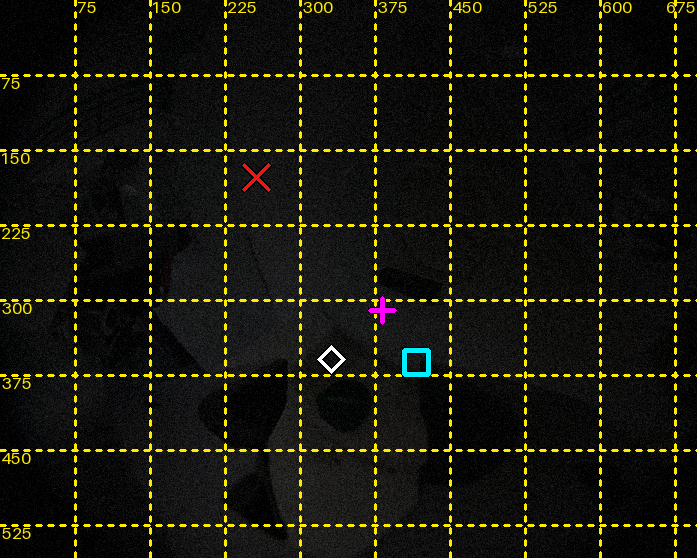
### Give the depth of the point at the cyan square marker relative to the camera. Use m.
About 0.114 m.

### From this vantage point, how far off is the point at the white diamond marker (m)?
About 0.182 m.

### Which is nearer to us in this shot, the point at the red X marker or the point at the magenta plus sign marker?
The point at the magenta plus sign marker.

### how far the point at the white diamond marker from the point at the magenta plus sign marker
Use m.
About 0.084 m.

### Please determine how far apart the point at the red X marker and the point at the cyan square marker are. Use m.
About 0.745 m.

